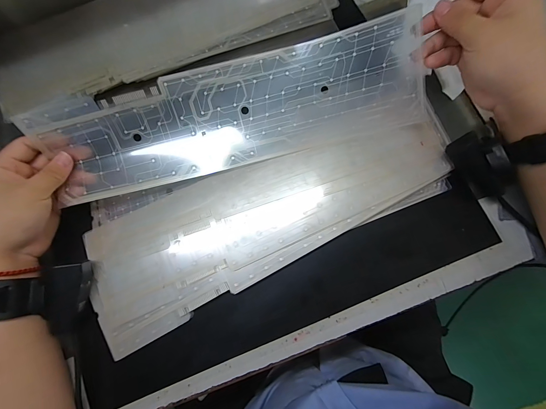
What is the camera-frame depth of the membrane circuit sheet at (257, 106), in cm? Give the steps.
Edges: (42, 142), (419, 38)
True size parallel to the image plane ~ 42.9 cm
Apparent size = sqrt((419 - 42)**2 + (142 - 38)**2) = 391 px
Focal length ~ 270 px
Distance = focal length * true size / apparent size = 270 * 42.9 / 391 = 29.6 cm
